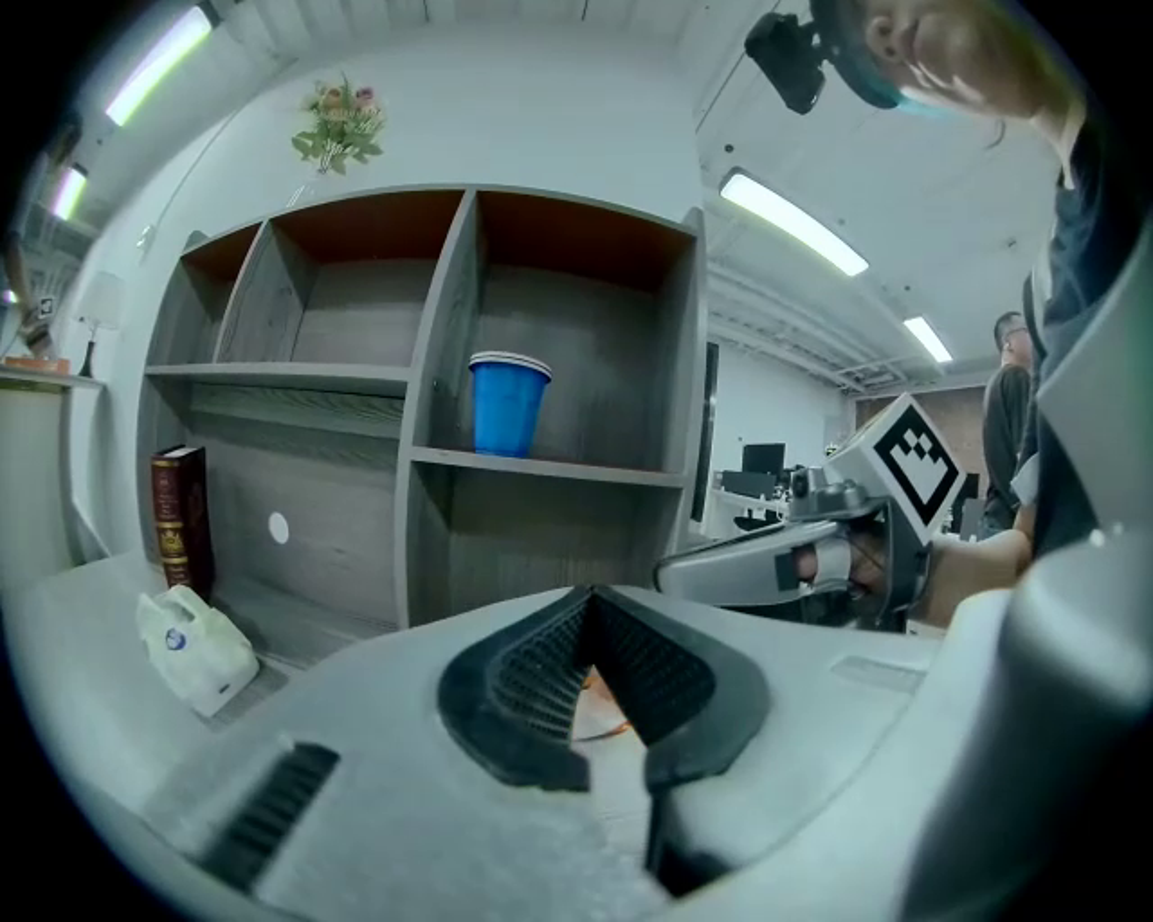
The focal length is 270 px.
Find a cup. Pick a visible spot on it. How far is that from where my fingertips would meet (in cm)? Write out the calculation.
Where the fingertips would meet: pixel (598, 584), depth ~ 11.0 cm
Cup: pixel (508, 402), depth ~ 21.8 cm
Ahead = object depth - fingertip depth = 21.8 - 11.0 = 10.8 cm
Right of the fingertips ~ -6.7 cm
Down from the fingertips ~ -10.1 cm
Distance = sqrt(ahead**2 + right**2 + down**2) = sqrt(10.8**2 + (-6.7)**2 + (-10.1)**2) = 16.2 cm
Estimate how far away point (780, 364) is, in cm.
344.2
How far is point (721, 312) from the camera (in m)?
2.850
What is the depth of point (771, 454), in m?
2.506
